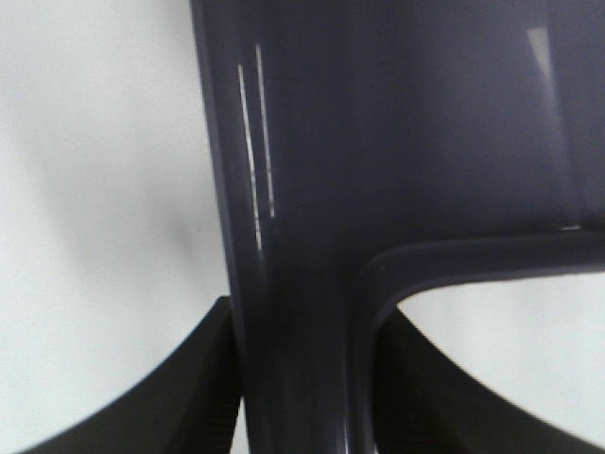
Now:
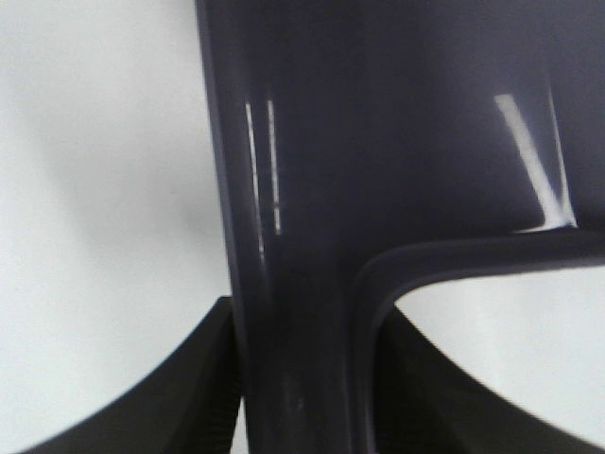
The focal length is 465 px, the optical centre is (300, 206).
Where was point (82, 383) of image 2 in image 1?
hidden
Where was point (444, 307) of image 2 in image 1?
[463, 347]
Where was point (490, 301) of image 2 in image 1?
[508, 341]
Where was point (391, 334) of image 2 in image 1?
on the gripper
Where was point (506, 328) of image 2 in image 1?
[523, 368]
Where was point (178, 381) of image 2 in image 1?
on the gripper
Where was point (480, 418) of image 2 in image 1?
on the gripper
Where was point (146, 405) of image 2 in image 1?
on the gripper
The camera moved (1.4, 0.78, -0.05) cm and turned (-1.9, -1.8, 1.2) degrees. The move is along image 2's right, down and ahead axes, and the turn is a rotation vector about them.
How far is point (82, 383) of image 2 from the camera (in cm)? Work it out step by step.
Match in image 1: hidden, so can't triangulate
Depth ≈ 19.1 cm
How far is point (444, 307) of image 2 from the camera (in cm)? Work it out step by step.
Match in image 1: (463, 347)
Lens distortion: small
Corrected for the turn = (463, 347) rotated by (1.9, 1.8, -1.2) degrees = (481, 328)
Parallax in x = 481 - 444 = 37 px
Pixels from centre = 481 - 300 = 181 px
Depth = (focal length * move right - pixels from centre * move ahead) / parallax = (465 * 1.4 - 181 * (-0.05)) / 37 = (651 - (-9.05)) / 37 = 660.05 / 37 = 17.8 cm
